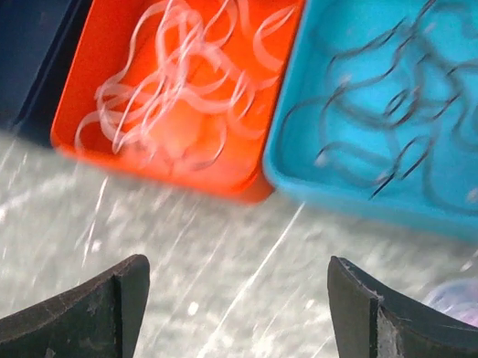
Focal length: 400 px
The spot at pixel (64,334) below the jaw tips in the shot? Yes.
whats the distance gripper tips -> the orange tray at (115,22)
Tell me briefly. 12.4in, roughly.
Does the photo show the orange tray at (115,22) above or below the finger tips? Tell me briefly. The orange tray at (115,22) appears above the finger tips in the photo.
